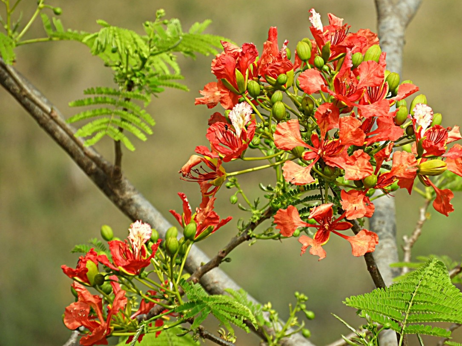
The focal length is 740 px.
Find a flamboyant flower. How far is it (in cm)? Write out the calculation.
Location: (323, 230)
Endpoints: (274, 216), (378, 242)
Size in the image = √((378 - 274)² + (242 - 216)²) = 107 px
Physical size ≈ 10.0 cm
Distance = focal length × physical size / size in the image = 740 × 10.0 / 107 = 69.2 cm
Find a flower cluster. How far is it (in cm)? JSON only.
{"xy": [323, 130], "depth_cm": 67.8}
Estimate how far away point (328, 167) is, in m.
0.674
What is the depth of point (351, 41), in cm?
72.9
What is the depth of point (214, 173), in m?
0.741
